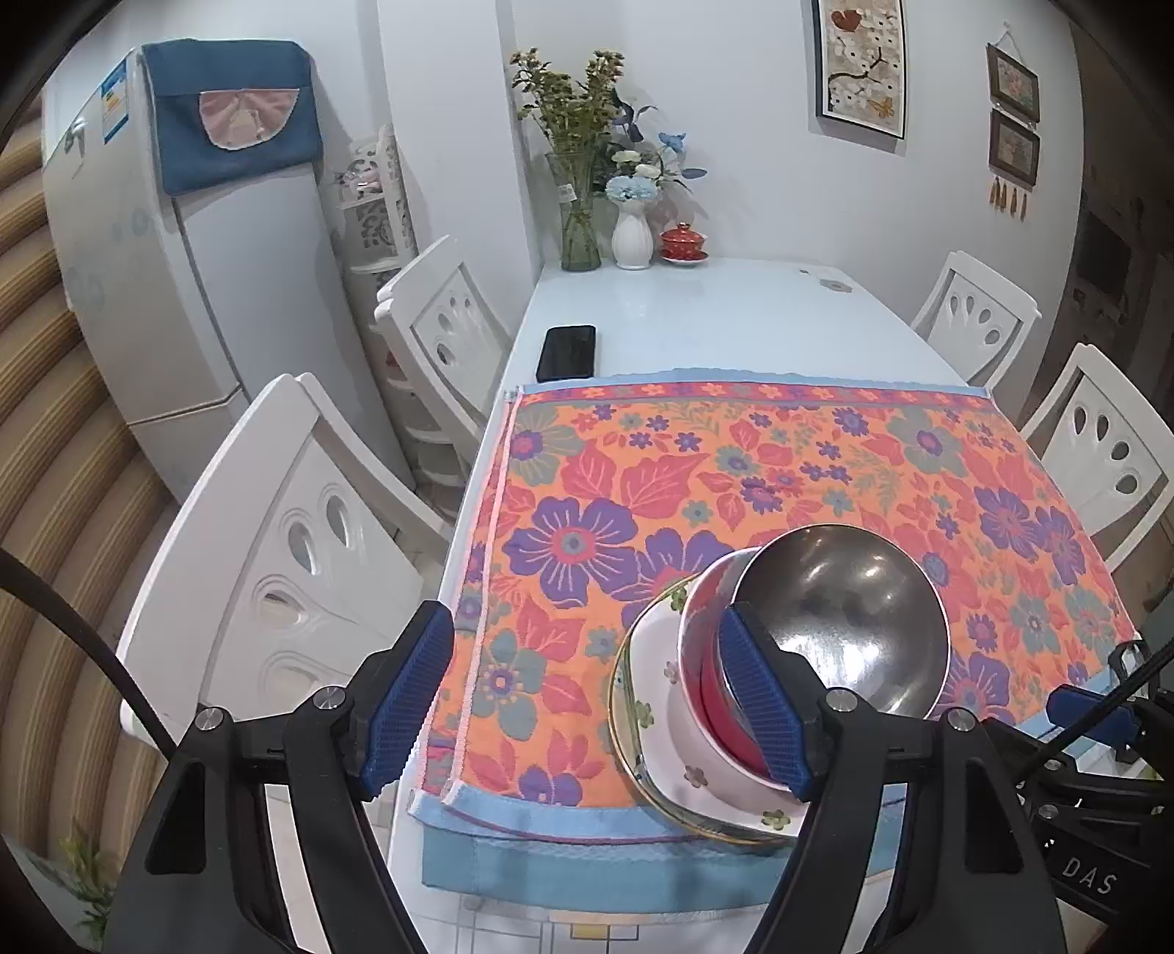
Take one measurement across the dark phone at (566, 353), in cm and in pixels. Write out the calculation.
Physical size ≈ 7.9 cm
Edge pixels: (541, 353), (594, 353)
Apparent size = 594 - 541 = 53 px
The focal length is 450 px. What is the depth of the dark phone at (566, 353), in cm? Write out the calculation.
Distance from the camera = focal length × physical size / apparent size = 450 × 7.9 / 53 = 67.1 cm
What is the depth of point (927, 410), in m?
0.484
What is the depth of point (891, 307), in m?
1.017
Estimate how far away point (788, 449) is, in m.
0.449
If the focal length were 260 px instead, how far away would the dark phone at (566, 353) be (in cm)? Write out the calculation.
Distance from the camera = focal length × physical size / apparent size = 260 × 7.9 / 53 = 38.8 cm
